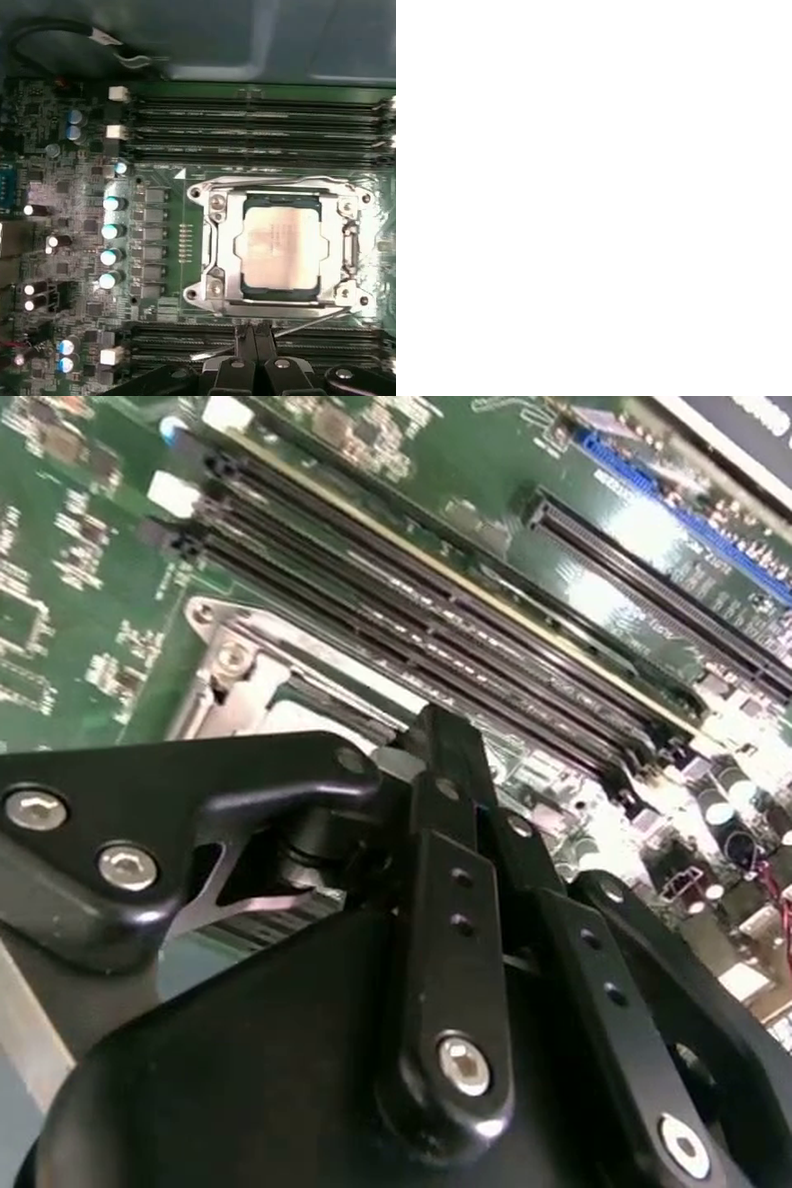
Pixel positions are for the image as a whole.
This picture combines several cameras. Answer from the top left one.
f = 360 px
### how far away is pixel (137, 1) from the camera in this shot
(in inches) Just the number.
5.4

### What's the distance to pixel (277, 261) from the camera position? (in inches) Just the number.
7.3

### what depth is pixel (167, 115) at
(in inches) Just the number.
7.9

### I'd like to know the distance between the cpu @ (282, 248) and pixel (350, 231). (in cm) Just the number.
3.8

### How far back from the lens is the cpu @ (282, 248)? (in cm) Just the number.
18.4

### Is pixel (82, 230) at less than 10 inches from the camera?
Yes

